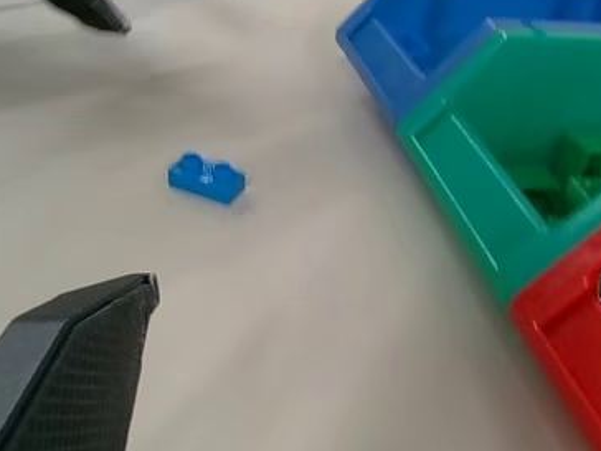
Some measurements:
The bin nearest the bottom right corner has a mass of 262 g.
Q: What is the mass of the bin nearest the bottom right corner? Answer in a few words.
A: 262 g
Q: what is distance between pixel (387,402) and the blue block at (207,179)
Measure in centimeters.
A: 13.3 cm
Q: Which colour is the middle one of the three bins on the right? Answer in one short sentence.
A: The middle bin is green.
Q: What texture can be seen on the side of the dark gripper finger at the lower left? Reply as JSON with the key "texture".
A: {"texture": "fine ridged lines"}
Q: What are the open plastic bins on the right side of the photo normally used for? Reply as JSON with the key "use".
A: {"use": "storing and sorting small items"}
